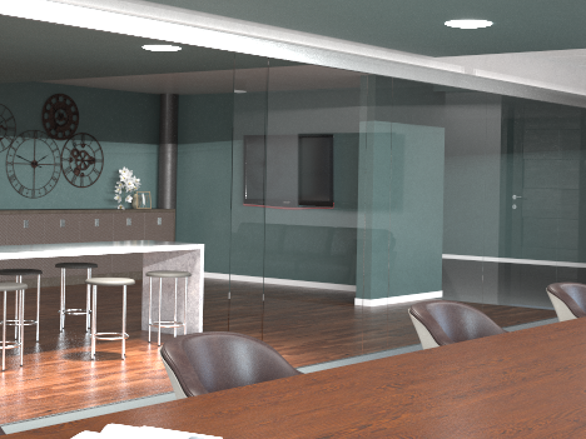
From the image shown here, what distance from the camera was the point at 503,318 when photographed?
336 inches

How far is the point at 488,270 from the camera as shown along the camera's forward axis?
8.33 meters

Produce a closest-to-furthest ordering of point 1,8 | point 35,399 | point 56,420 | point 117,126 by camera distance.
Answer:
point 1,8 → point 56,420 → point 35,399 → point 117,126

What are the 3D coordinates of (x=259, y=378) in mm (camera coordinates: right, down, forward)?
(-90, 435, 3070)

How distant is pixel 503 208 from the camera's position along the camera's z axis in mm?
8487

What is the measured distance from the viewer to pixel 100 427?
2.13 meters

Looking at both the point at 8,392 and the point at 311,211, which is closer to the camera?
the point at 8,392

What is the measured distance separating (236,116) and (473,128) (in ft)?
8.57

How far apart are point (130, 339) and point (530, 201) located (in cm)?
330

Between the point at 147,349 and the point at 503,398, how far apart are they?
5.47 metres

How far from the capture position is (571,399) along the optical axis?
2482mm

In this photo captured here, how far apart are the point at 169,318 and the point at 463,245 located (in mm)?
2302

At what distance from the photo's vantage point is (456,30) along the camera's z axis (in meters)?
6.06

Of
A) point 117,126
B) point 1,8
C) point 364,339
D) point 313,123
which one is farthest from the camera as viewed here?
point 117,126

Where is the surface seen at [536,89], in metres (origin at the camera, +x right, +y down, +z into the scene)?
(1.95, -1.04, 8.81)

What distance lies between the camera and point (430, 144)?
7.61 meters

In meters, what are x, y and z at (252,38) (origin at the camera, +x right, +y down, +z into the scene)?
(-0.22, -1.00, 6.08)

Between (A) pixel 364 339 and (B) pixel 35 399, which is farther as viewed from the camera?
(A) pixel 364 339

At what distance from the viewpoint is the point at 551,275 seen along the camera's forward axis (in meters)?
9.18

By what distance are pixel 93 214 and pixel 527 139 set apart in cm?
551

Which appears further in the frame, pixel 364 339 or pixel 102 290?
pixel 102 290

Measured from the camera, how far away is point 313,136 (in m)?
6.57

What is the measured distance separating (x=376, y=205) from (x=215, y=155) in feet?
21.1
